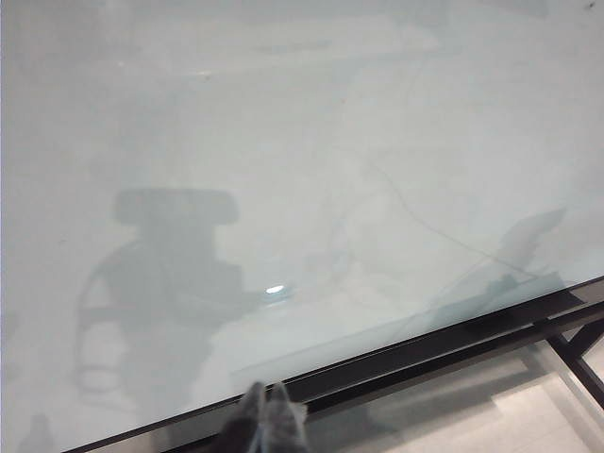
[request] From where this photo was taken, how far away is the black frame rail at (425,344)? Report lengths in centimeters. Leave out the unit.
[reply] 66.4
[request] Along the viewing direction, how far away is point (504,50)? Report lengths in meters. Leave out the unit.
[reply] 0.334
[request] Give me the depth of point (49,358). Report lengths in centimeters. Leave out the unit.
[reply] 37.8
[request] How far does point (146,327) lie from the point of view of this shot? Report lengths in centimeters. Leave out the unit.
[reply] 39.9
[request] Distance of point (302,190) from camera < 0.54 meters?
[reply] Yes.
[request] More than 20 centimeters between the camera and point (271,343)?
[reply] Yes.
